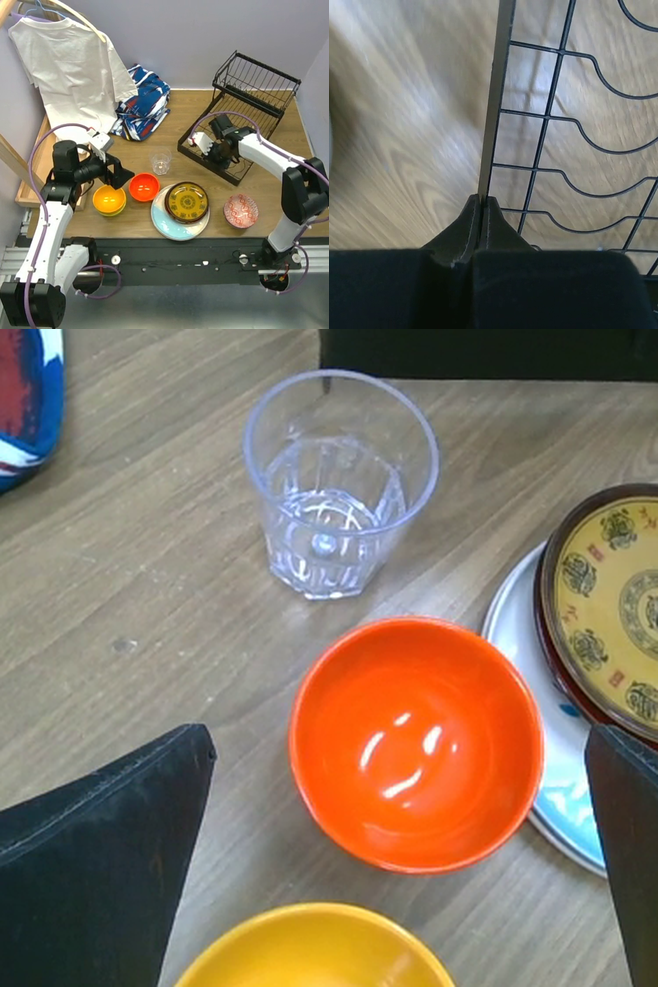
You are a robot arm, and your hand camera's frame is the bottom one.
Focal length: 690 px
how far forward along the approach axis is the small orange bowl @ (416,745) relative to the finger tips 9.3 cm.
